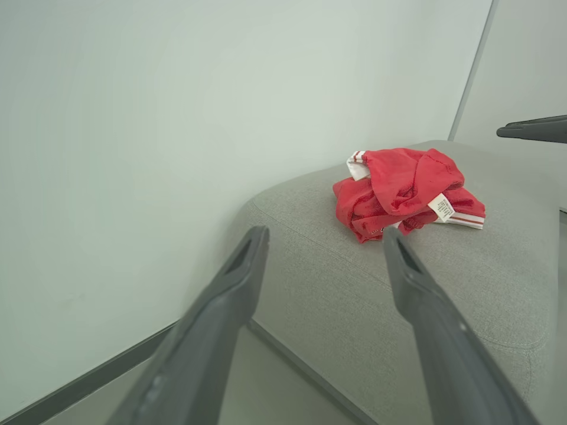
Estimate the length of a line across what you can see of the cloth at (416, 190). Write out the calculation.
True size ≈ 17.5 cm
Edge pixels: (337, 199), (462, 185)
Size in pixels = √((462 − 337)² + (199 − 185)²) = 126 px
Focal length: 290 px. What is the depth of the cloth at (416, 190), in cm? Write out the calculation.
Depth = focal length × true size ÷ size in pixels = 290 × 17.5 ÷ 126 = 40.3 cm
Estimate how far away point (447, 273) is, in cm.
39.8
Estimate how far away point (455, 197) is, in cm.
46.7
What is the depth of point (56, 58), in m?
0.292
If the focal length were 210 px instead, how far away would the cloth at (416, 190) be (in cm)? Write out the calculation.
Depth = focal length × true size ÷ size in pixels = 210 × 17.5 ÷ 126 = 29.2 cm
